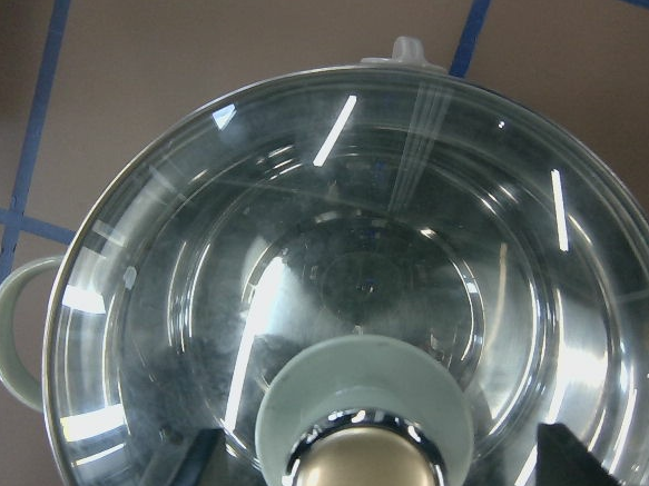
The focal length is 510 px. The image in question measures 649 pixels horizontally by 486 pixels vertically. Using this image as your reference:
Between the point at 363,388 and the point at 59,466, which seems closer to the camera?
the point at 363,388

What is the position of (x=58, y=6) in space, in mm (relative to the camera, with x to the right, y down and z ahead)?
(-160, -143, 315)

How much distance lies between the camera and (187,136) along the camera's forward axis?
18.6 centimetres

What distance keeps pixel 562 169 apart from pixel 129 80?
255 mm

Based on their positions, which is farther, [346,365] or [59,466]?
[59,466]

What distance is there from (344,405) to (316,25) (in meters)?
0.237

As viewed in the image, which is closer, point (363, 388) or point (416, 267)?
point (363, 388)

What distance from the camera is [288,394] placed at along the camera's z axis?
15.7cm

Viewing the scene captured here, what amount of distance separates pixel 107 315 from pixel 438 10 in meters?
0.241

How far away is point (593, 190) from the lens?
0.183 metres

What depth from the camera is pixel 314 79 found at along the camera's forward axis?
0.181 metres

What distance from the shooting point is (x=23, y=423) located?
1.163 ft

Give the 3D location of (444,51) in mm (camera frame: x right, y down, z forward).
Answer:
(71, -113, 300)

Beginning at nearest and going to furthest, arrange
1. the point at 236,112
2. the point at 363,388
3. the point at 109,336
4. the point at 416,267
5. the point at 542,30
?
1. the point at 363,388
2. the point at 236,112
3. the point at 109,336
4. the point at 416,267
5. the point at 542,30

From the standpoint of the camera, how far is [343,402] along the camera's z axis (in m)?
0.145

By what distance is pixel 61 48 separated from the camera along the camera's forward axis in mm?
318

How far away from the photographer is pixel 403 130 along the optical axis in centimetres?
20.1

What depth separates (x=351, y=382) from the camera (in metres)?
0.151

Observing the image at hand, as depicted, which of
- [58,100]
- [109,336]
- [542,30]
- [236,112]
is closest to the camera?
[236,112]

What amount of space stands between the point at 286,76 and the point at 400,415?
4.61 inches

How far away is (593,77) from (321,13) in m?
0.164

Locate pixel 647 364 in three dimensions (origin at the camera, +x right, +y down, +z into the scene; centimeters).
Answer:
(12.0, 4.5, 18.6)

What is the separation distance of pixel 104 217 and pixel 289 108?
7.9 centimetres
